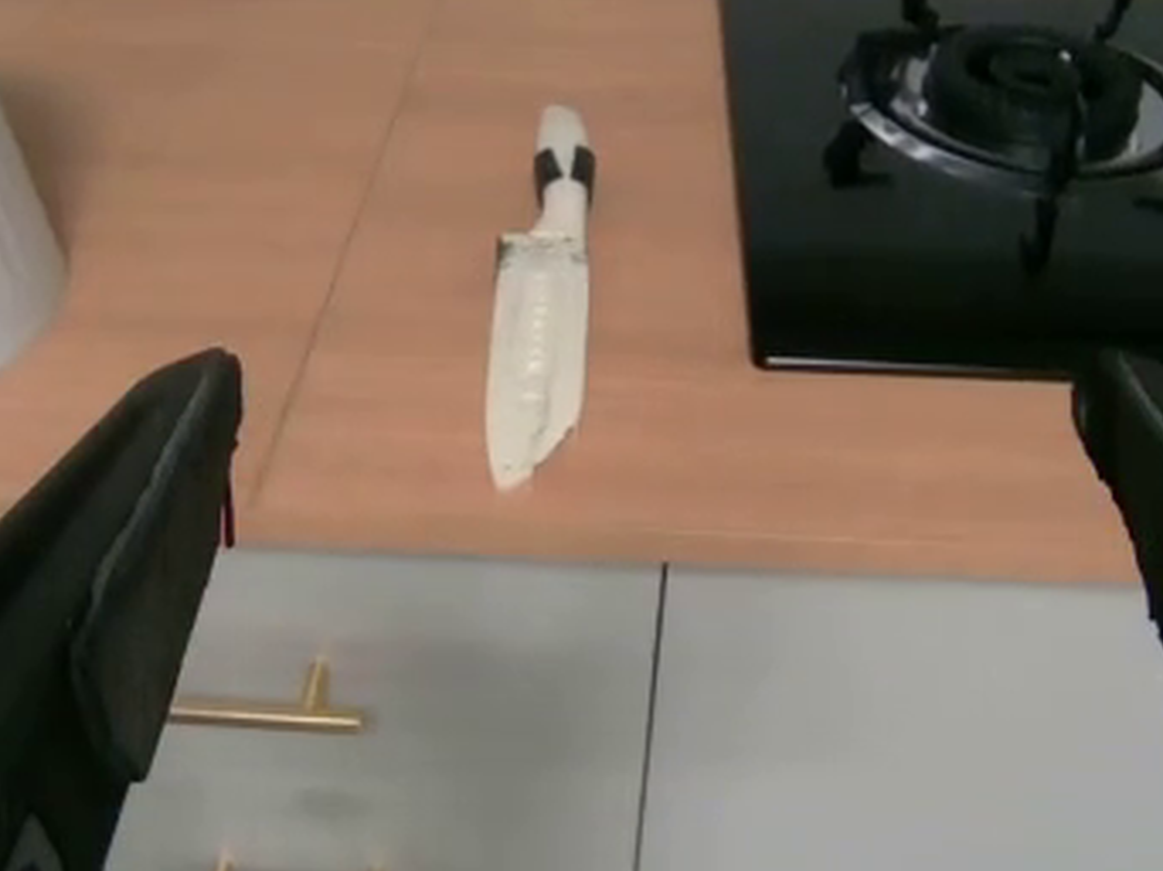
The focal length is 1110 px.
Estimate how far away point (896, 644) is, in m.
0.487
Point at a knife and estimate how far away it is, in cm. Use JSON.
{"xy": [538, 318], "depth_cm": 48.2}
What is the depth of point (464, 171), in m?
0.584
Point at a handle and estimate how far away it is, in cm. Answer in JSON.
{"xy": [222, 712], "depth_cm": 52.1}
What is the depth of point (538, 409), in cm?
44.7
